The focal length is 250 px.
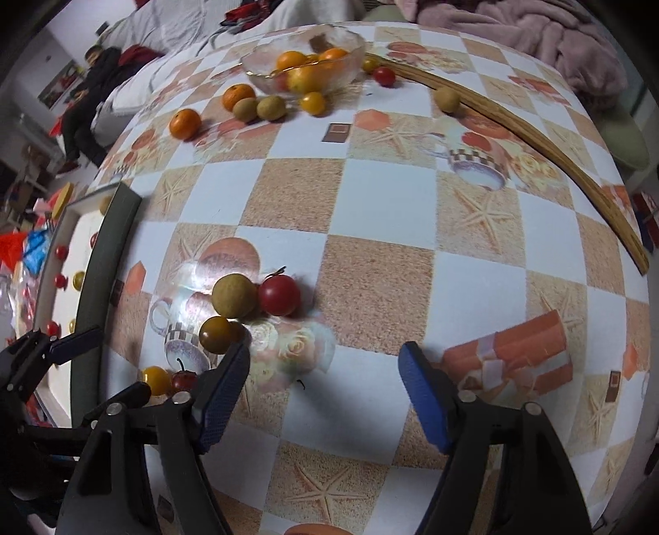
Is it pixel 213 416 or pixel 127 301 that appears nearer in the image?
pixel 213 416

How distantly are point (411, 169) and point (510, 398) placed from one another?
0.162 metres

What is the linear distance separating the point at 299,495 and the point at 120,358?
0.184m

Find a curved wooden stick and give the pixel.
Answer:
(536, 136)

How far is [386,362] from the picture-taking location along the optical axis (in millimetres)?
128

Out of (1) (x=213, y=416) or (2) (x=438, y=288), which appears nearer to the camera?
(1) (x=213, y=416)

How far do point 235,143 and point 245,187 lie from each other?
0.062m

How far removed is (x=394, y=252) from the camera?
143mm

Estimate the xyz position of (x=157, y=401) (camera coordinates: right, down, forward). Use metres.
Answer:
(-0.127, 0.092, 0.147)

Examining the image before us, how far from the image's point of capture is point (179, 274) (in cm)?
17.0

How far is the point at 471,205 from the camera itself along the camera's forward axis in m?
0.141

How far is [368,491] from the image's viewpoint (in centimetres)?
10.7

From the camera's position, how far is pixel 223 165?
0.194 metres

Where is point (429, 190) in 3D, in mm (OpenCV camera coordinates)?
(70, -60, 150)

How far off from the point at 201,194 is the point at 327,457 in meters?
0.215

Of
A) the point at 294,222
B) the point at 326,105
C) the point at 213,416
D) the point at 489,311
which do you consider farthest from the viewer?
the point at 326,105

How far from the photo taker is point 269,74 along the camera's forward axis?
0.206m

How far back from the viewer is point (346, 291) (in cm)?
14.3

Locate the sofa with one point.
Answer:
(137, 82)
